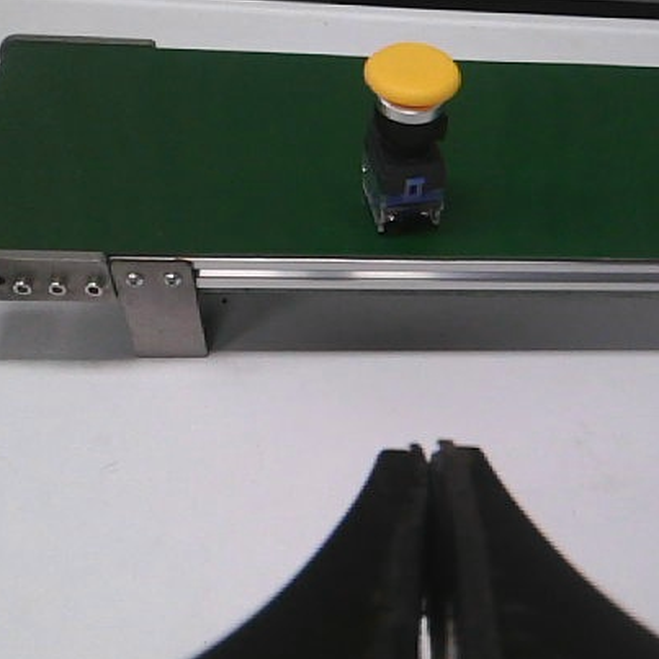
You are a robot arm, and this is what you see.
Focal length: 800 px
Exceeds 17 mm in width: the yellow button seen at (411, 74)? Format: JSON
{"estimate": true}
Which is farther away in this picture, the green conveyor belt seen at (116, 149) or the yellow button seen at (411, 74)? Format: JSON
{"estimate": "green conveyor belt"}
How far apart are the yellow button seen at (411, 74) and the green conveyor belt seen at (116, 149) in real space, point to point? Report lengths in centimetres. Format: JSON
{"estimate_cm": 15}
